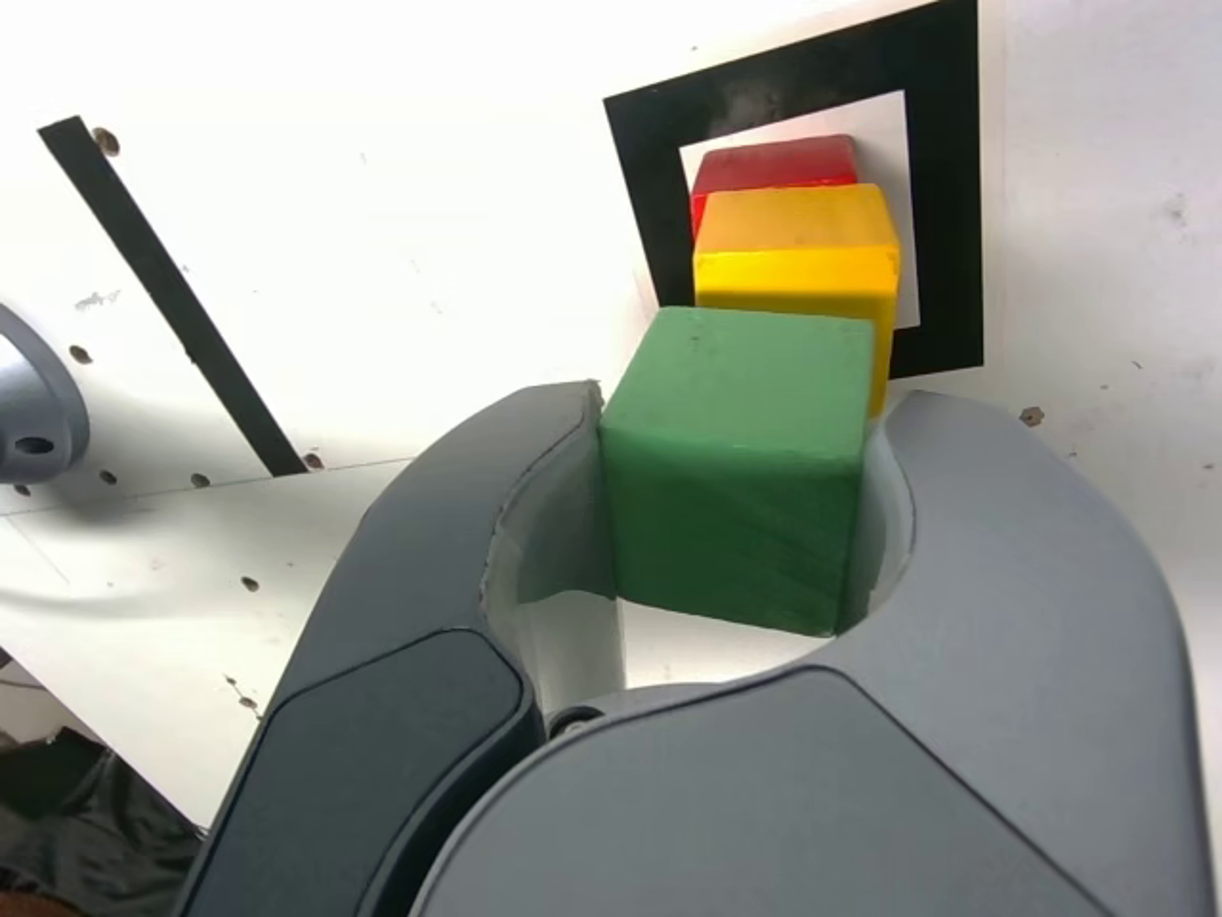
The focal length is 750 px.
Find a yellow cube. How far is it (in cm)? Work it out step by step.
Location: (778, 249)
Endpoints: (696, 281), (895, 301)
Apparent span = sqrt((895 - 696)^2 + (301 - 281)^2) = 200 px
Real span ≈ 3.8 cm
Distance = focal length * real span / apparent span = 750 * 3.8 / 200 = 14.2 cm
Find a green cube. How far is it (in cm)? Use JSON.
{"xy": [736, 411], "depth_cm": 10.9}
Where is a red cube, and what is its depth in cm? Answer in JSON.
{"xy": [812, 161], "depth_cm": 18.8}
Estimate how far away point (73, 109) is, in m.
0.243
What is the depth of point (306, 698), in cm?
7.1
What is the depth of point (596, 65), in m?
0.206
